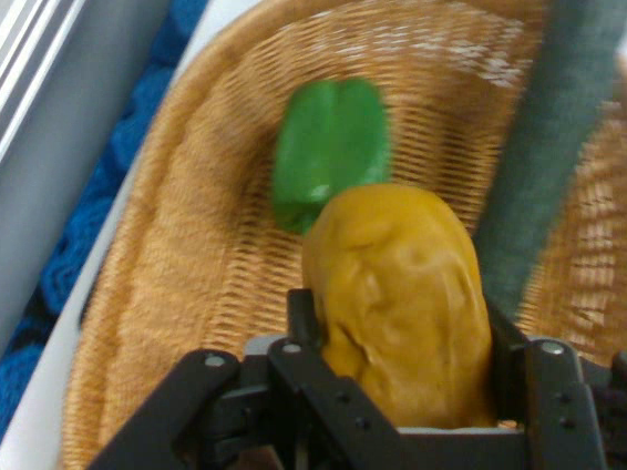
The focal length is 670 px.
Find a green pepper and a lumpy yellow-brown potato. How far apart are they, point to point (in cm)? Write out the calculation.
Green pepper: at (330, 150), depth ≈ 34.5 cm
Lumpy yellow-brown potato: at (400, 293), depth ≈ 15.1 cm
Difference in the image plane ≈ 4.8 cm
Depth difference = 34.5 - 15.1 = 19.4 cm
Distance = sqrt(difference in the image plane^2 + depth difference^2) = sqrt(4.8^2 + 19.4^2) = 20.0 cm
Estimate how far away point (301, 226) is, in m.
0.368
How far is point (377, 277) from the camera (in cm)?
15.3
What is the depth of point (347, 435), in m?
0.100
